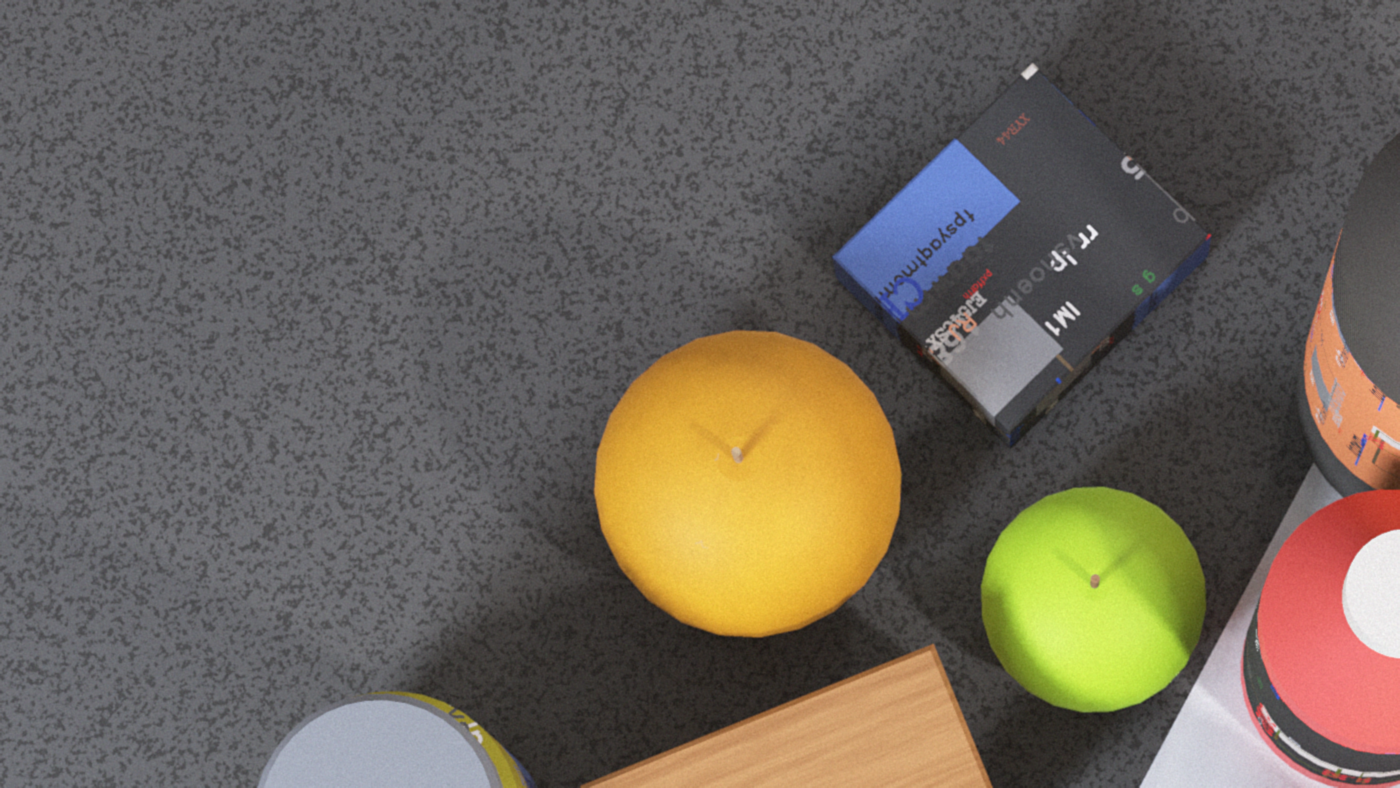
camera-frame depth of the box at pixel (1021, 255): 119.0 centimetres.
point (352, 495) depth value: 122.2 centimetres.
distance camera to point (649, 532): 114.5 centimetres.
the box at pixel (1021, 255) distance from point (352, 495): 20.4 centimetres.
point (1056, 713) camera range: 119.4 centimetres.
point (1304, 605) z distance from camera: 106.9 centimetres.
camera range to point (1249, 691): 116.5 centimetres.
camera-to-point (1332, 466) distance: 117.8 centimetres.
